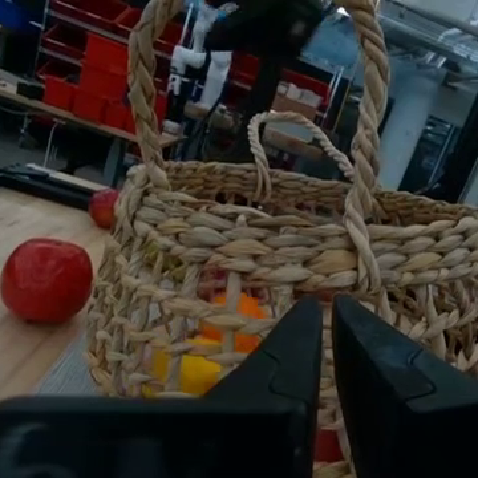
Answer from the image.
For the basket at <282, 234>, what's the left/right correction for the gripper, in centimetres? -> left 1.5
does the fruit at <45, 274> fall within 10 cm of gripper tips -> No.
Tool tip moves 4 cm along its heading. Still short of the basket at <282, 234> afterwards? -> Yes.
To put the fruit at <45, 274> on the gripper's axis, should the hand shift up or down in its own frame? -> down
